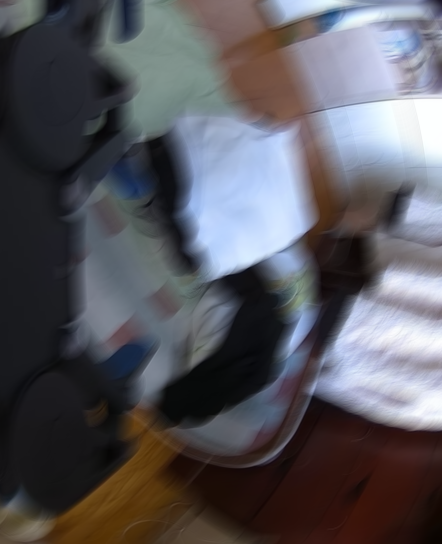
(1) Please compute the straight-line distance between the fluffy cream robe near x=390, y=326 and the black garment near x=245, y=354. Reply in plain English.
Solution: About 0.288 m.
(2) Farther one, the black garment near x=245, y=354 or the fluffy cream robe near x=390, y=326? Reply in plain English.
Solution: Looks like the black garment.
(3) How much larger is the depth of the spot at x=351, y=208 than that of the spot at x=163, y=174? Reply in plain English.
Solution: by 0.986 m
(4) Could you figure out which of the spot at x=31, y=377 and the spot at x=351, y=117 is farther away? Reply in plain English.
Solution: The spot at x=351, y=117, by depth.
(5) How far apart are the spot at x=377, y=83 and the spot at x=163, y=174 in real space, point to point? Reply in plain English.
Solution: 1.376 m
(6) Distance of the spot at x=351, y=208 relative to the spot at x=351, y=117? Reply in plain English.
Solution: ~0.577 m
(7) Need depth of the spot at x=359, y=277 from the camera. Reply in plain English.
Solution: Depth: 0.703 m.
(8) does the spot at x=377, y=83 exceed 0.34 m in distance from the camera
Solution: Yep
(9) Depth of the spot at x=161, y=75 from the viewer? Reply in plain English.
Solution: It's 0.429 m away.
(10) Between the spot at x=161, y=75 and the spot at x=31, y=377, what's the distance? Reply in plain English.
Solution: They're about 0.593 m apart.
